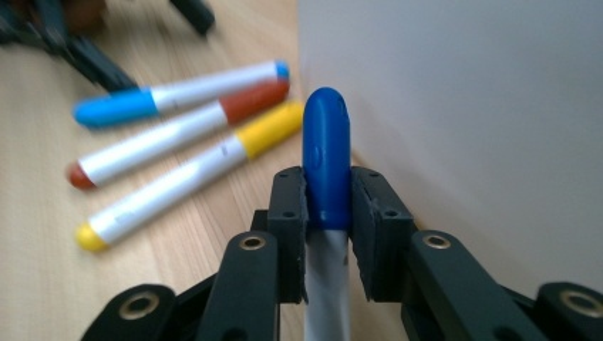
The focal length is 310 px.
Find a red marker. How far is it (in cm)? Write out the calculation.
Position in the image: (111, 161)
Opposite edges: (70, 180), (287, 83)
Span in the image = sqrt((287 - 70)^2 + (180 - 83)^2) = 238 px
Actual span: about 13.5 cm
Depth = focal length * actual span / span in the image = 310 * 13.5 / 238 = 17.6 cm
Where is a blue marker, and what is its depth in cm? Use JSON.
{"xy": [327, 157], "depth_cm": 9.7}
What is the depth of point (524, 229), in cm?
9.5
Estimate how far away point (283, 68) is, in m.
0.209
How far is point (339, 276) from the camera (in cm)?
9.2
